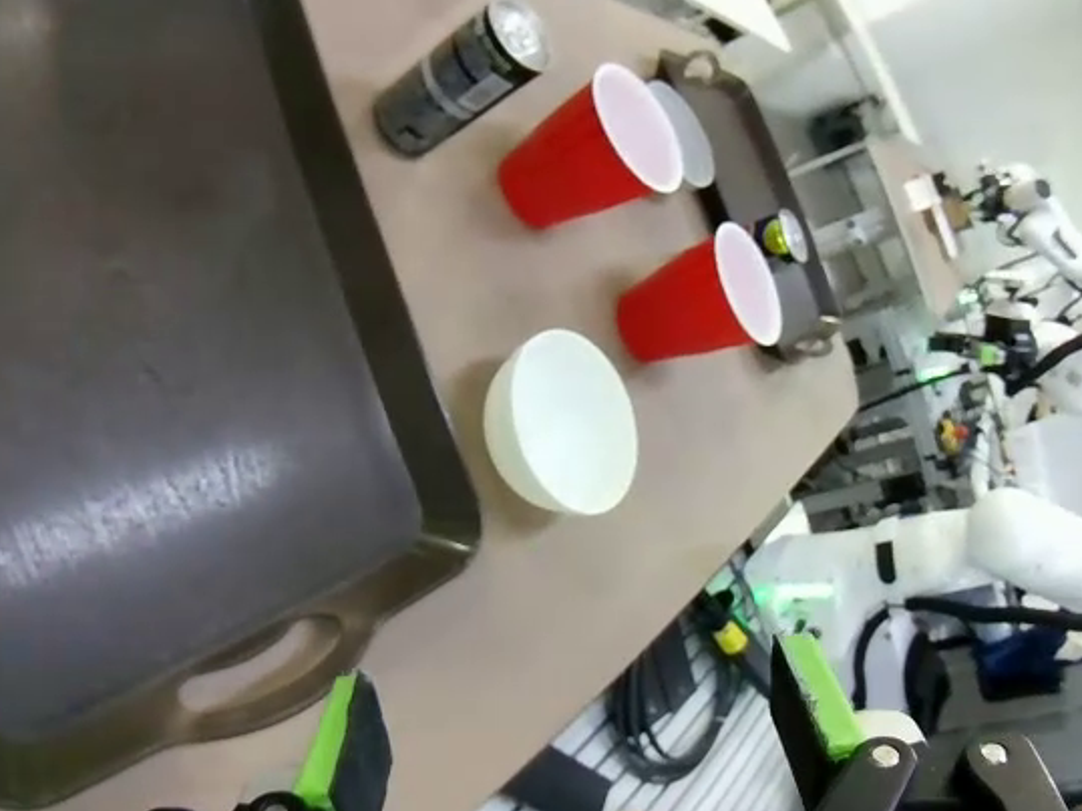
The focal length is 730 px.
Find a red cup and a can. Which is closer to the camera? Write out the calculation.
Red cup: pixel (606, 151), depth ≈ 45.1 cm
Can: pixel (497, 51), depth ≈ 37.0 cm
Comparison: 37.0 < 45.1
Answer: can
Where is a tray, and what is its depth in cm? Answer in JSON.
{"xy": [753, 188], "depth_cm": 93.2}
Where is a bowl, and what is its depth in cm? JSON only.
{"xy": [560, 429], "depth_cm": 42.8}
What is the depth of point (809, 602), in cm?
91.9
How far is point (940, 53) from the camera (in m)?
3.81
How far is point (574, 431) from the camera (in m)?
0.44
